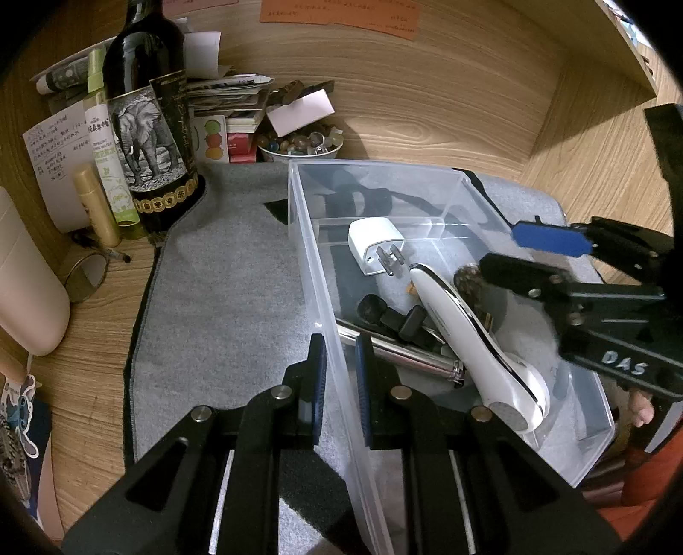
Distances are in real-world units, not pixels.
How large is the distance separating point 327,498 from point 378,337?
107 millimetres

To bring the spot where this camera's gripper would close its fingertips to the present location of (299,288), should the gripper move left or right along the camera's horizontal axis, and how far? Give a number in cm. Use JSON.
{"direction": "left", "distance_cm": 3.2}

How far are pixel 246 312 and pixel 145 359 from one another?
0.285ft

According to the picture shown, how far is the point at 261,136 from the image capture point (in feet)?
0.864

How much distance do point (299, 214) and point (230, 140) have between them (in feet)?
0.537

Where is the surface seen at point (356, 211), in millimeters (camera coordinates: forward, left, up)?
(220, -13, 56)

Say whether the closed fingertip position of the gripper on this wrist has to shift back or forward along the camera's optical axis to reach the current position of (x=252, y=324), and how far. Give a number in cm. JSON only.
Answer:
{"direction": "forward", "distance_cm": 4.4}

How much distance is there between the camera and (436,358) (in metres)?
0.160

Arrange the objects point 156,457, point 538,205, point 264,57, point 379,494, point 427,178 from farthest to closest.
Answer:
point 538,205
point 264,57
point 427,178
point 379,494
point 156,457

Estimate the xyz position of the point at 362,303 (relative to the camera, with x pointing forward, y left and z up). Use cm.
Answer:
(17.8, -1.4, -1.9)

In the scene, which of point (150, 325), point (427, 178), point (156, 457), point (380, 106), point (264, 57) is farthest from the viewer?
point (380, 106)

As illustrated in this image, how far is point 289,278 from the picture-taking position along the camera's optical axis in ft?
0.668

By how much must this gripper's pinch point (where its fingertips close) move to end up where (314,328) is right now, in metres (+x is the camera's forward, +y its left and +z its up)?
(0.048, 0.018, -0.001)

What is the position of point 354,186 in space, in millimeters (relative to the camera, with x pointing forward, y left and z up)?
(201, -10, 71)

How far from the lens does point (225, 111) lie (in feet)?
0.652

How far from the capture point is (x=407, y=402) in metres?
0.072

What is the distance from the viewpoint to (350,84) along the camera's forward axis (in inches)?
11.43

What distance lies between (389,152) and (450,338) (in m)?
0.328

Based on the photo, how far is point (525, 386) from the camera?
12.3cm

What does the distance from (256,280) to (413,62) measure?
35.5 cm

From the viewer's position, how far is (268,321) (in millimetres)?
178

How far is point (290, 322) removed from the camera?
18.1 cm

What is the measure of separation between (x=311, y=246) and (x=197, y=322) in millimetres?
111

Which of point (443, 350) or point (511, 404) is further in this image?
point (443, 350)

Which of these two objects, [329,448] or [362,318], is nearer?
[329,448]

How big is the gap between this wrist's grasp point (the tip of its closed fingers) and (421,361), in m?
0.063

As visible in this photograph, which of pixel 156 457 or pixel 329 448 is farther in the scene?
pixel 329 448
